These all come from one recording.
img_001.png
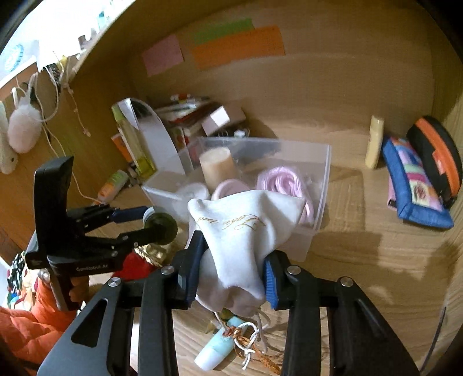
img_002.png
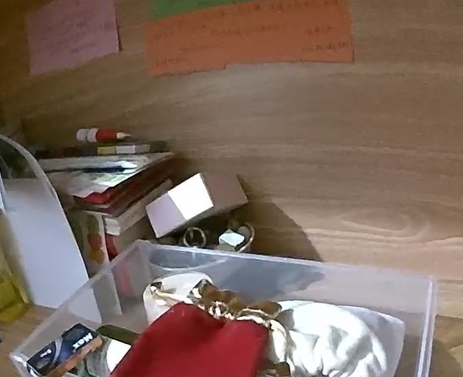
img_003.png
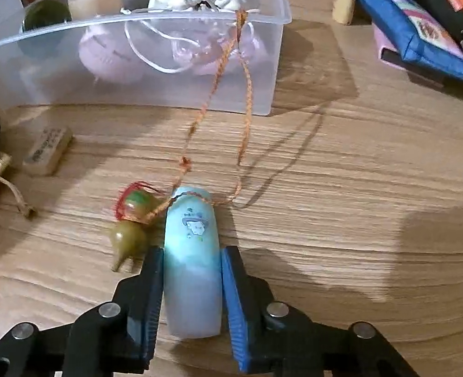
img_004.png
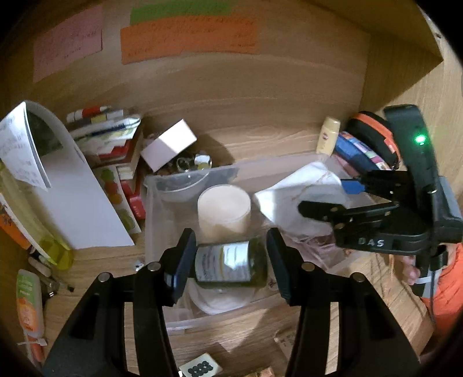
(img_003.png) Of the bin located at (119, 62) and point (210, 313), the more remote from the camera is the bin located at (119, 62).
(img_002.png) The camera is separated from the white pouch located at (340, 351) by 21.0 cm.
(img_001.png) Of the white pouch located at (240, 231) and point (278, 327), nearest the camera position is the white pouch located at (240, 231).
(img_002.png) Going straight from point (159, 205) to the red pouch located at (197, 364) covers 19.9 cm.
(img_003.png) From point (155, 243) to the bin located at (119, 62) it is 12.0 cm.
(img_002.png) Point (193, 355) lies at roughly 22.5 cm from the camera.
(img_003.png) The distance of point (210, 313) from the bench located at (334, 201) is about 9.0 cm.
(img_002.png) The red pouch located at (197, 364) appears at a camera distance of 21.8 cm.
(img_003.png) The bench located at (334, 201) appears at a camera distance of 15.1 cm.
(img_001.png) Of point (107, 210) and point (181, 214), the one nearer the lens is point (107, 210).
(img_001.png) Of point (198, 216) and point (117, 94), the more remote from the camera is point (117, 94).
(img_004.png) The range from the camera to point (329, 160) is 23.8 cm.
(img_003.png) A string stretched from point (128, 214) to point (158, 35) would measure 10.4 cm.
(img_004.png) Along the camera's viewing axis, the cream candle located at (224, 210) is 16.6 cm out.
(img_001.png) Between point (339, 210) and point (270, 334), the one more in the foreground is point (270, 334).
